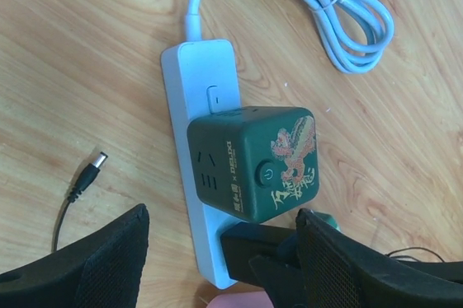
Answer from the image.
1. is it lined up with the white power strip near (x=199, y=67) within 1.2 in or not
yes
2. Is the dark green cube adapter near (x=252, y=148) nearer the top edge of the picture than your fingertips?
yes
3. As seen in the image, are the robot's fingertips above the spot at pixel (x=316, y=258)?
yes
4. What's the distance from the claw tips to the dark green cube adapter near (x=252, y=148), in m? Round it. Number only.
0.04
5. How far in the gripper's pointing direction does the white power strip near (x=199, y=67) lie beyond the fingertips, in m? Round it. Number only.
0.11
